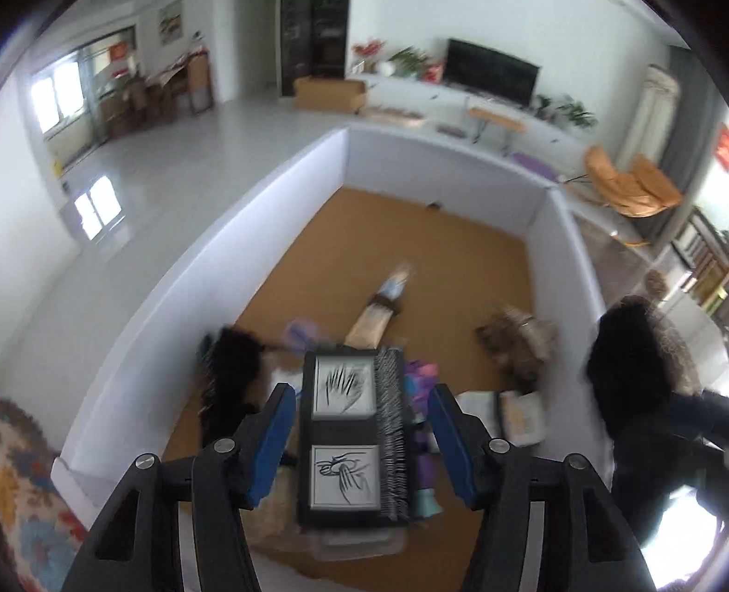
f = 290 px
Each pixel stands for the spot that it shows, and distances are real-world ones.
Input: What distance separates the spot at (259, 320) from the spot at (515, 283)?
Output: The 3D distance between the spot at (259, 320) and the spot at (515, 283) comes to 290 mm.
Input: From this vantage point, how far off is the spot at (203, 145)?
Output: The spot at (203, 145) has a depth from the camera of 1954 mm.
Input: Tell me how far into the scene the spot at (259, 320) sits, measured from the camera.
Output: In camera coordinates, the spot at (259, 320) has a depth of 260 mm.
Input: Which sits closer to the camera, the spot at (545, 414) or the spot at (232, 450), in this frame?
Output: Comparing the spot at (545, 414) and the spot at (232, 450), the smaller distance from the camera belongs to the spot at (232, 450).
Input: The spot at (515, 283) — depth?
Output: The spot at (515, 283) is at a depth of 312 mm.
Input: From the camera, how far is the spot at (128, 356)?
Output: The spot at (128, 356) appears at a camera distance of 133 mm.
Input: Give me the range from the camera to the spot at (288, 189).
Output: The camera's distance to the spot at (288, 189) comes out to 289 mm.
